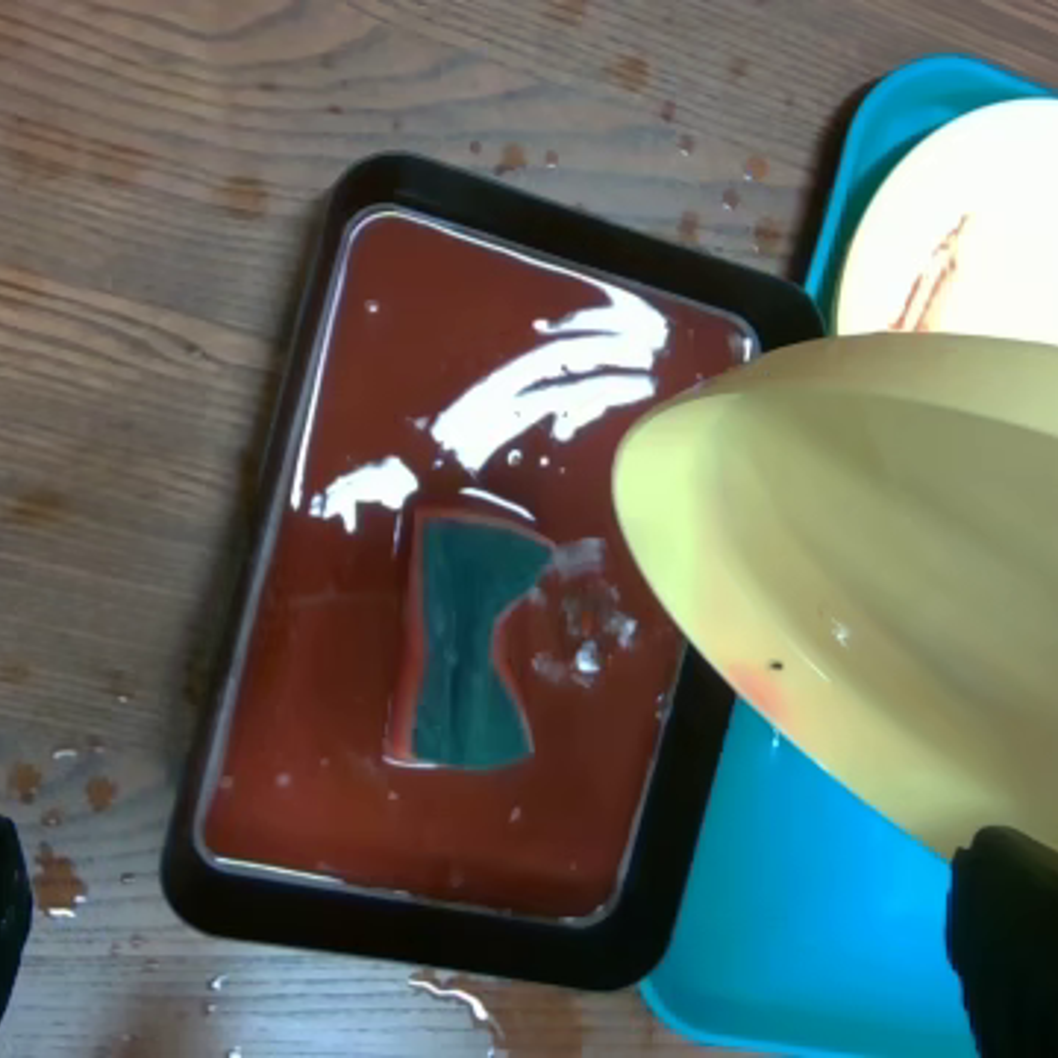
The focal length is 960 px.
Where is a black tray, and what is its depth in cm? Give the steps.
Pixel: (433, 918)
Opposite edges: (403, 960), (585, 215)
Size in pixels = √((585 - 403)² + (960 - 215)²) = 767 px
Actual size ≈ 28.8 cm
Distance = focal length · actual size / size in pixels = 960 · 28.8 / 767 = 36.0 cm
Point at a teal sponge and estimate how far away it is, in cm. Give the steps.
Pixel: (468, 633)
Opposite edges: (456, 765), (482, 516)
Size in pixels = √((482 - 456)² + (765 - 516)²) = 250 px
Actual size ≈ 9.2 cm
Distance = focal length · actual size / size in pixels = 960 · 9.2 / 250 = 35.3 cm
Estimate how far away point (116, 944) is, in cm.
35.2
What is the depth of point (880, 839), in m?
0.414
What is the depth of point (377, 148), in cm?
35.1
